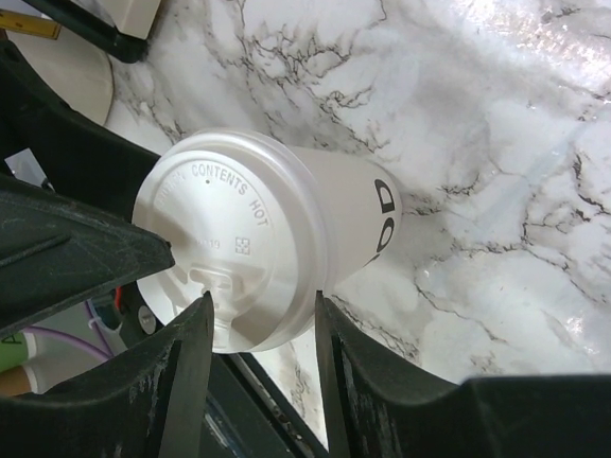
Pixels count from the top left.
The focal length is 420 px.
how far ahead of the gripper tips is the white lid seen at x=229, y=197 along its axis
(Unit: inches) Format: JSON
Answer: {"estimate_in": 1.1}
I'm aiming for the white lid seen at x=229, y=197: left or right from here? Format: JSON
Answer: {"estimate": "left"}
